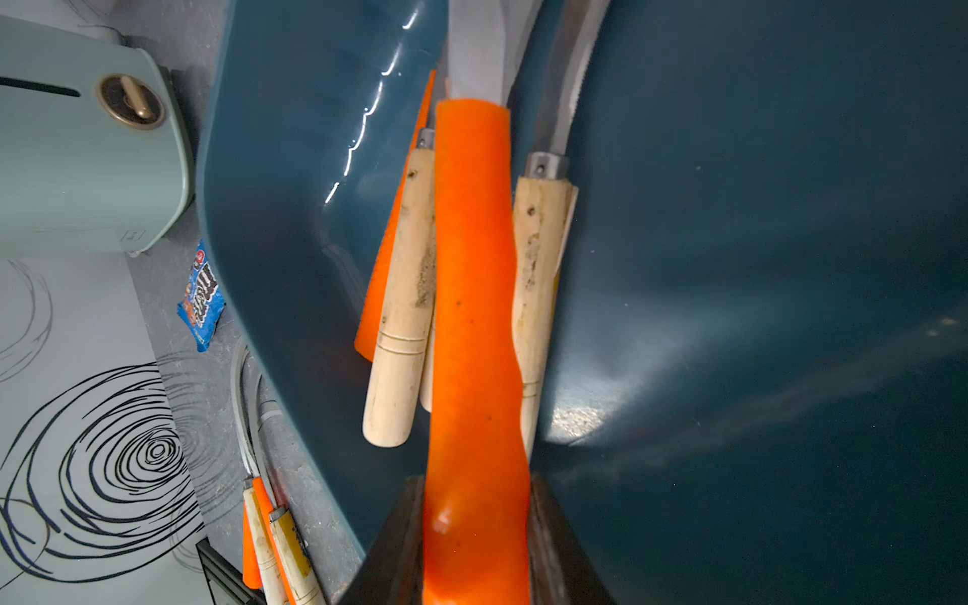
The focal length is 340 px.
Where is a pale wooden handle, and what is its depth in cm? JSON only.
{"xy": [411, 280], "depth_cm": 14.8}
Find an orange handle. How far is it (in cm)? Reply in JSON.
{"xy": [475, 494], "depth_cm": 7.3}
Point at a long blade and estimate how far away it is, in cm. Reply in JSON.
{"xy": [576, 43], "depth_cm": 11.2}
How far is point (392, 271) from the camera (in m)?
0.152
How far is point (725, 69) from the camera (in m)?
0.104
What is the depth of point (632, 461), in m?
0.143
